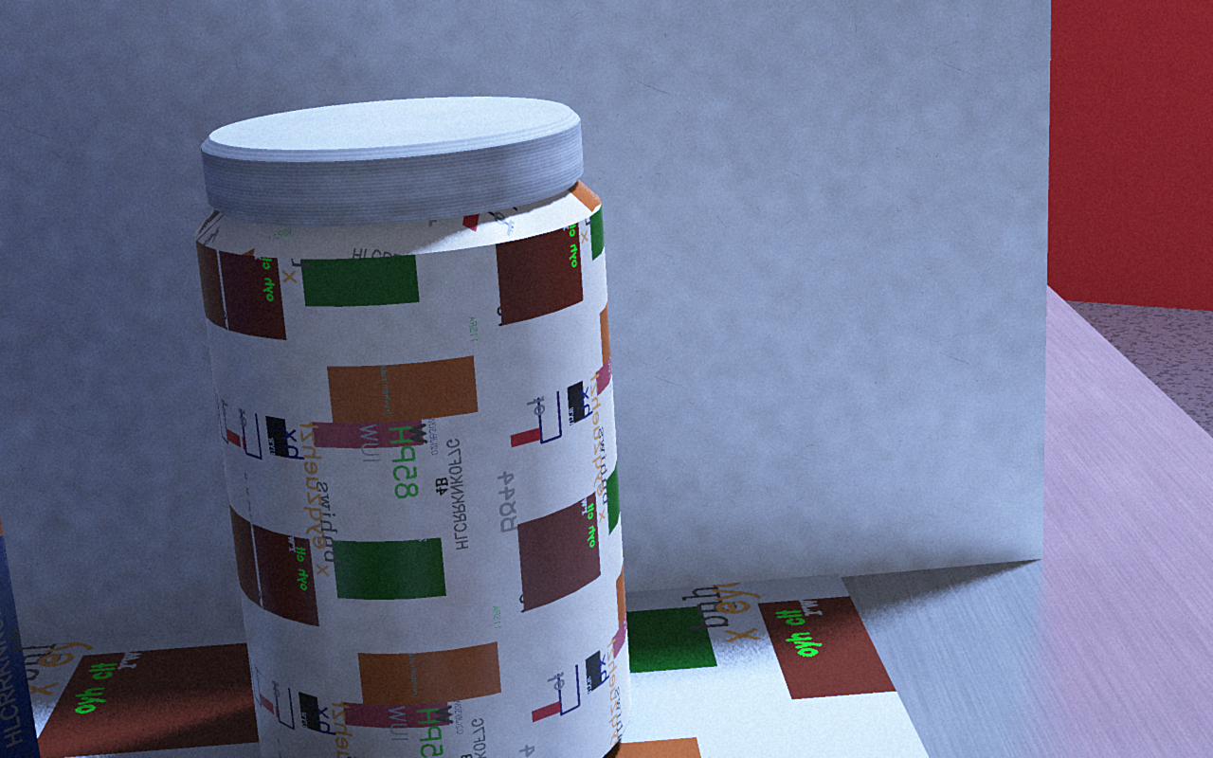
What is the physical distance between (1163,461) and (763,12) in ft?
0.723

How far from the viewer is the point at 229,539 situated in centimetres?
46.0

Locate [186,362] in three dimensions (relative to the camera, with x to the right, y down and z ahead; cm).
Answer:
(-11.0, -0.4, 44.6)

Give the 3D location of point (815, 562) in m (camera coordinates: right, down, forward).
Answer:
(0.058, 0.051, 0.477)

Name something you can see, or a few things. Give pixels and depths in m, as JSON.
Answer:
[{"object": "jar", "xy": [418, 428], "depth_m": 0.332}]

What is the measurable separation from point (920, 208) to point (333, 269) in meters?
0.188

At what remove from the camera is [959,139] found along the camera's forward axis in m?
0.448

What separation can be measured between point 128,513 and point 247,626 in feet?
0.326

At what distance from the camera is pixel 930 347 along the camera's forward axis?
46.3 cm

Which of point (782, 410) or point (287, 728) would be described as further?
point (782, 410)

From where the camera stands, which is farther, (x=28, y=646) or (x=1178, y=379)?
(x=1178, y=379)

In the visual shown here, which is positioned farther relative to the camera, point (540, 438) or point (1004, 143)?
point (1004, 143)

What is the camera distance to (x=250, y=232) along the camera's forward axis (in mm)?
334

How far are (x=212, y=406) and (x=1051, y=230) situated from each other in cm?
303.9

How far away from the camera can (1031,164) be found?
0.451 meters

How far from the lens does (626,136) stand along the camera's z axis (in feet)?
1.443

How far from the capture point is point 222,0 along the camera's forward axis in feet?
1.383

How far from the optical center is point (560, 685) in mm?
359
